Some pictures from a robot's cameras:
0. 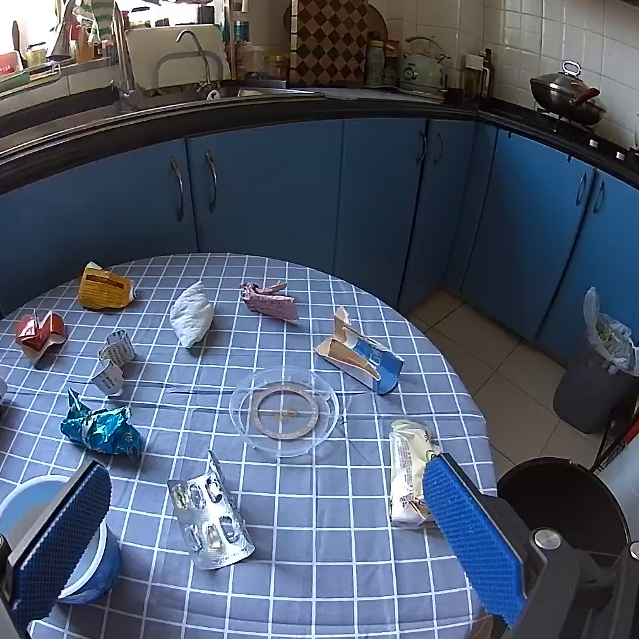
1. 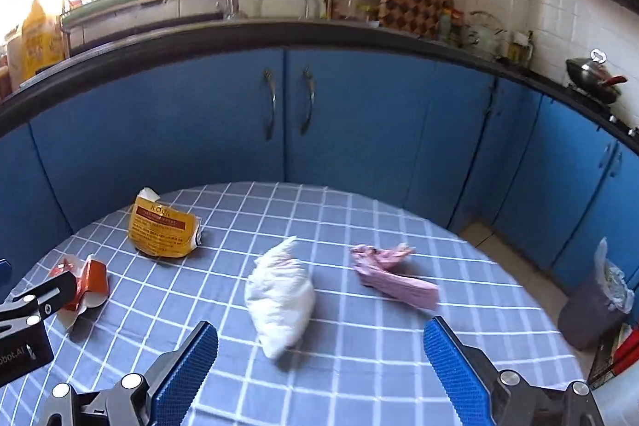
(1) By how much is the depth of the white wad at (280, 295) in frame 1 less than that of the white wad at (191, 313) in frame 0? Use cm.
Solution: 21.6 cm.
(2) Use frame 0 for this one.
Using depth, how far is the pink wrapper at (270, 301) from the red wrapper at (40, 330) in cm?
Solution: Approximately 26.0 cm.
